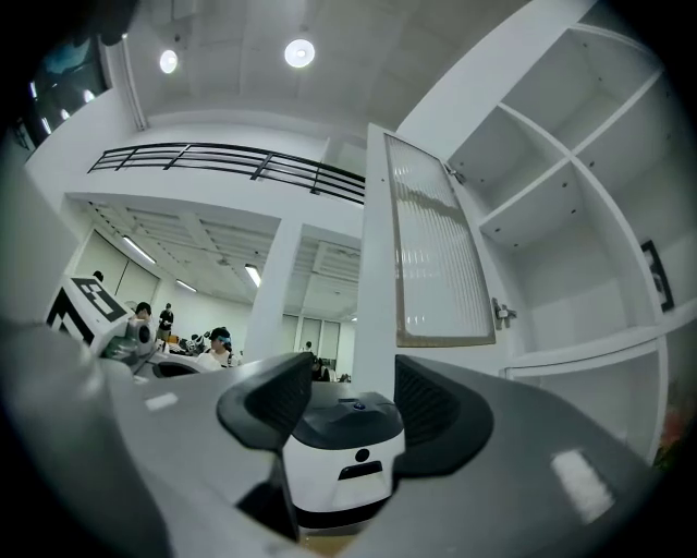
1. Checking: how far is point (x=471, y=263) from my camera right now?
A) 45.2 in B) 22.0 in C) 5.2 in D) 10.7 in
D
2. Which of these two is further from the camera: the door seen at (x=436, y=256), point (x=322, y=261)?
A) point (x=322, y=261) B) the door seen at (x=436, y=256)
A
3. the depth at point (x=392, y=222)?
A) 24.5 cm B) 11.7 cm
A
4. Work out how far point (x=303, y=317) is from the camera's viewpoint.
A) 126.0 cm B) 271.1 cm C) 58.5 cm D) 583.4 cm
D
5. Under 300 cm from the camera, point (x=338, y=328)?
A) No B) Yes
A
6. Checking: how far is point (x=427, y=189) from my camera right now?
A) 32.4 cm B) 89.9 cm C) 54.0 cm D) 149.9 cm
A
